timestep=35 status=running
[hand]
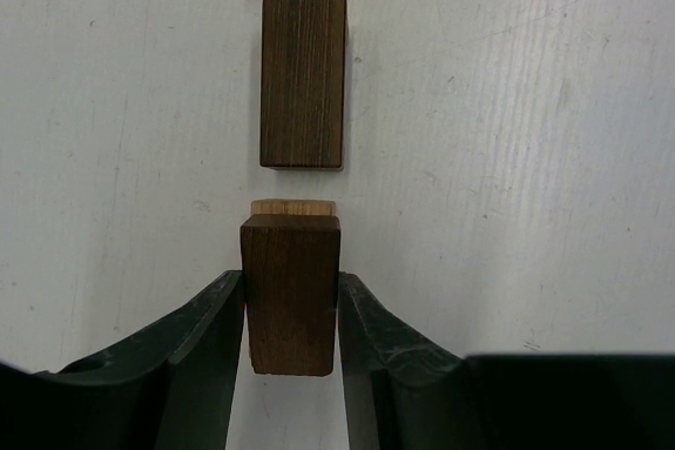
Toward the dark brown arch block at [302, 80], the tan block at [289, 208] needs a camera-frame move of 0 cm to the right, 5 cm up and 0 cm back.
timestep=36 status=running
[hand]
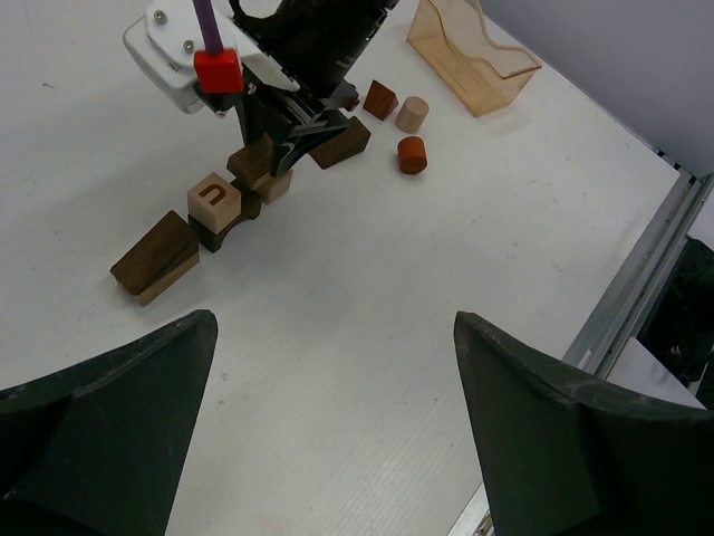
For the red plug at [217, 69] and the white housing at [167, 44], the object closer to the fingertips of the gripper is the red plug.
